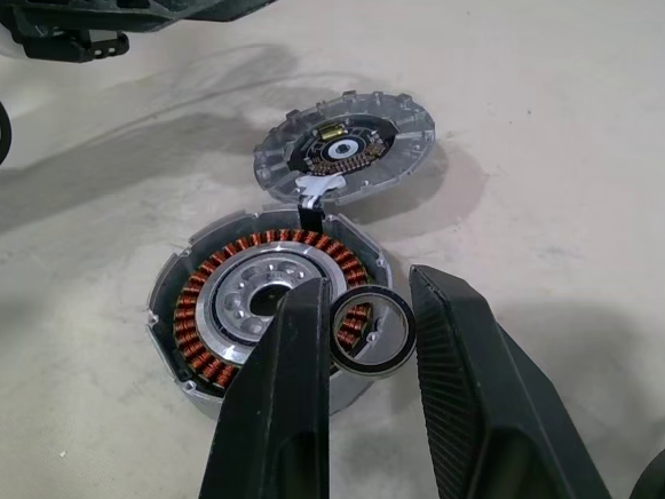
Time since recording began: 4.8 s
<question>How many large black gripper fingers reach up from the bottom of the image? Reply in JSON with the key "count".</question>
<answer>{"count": 2}</answer>
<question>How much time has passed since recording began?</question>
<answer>4.8 s</answer>
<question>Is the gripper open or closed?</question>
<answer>Partly open, gripping something</answer>
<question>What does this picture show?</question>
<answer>A black two-fingered gripper holds a thin ring above an opened motor with copper windings, whose round grey cover lies beside it on a pale surface.</answer>
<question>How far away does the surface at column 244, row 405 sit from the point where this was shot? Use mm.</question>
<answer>65mm.</answer>
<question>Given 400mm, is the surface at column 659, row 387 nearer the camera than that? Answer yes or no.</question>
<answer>Yes.</answer>
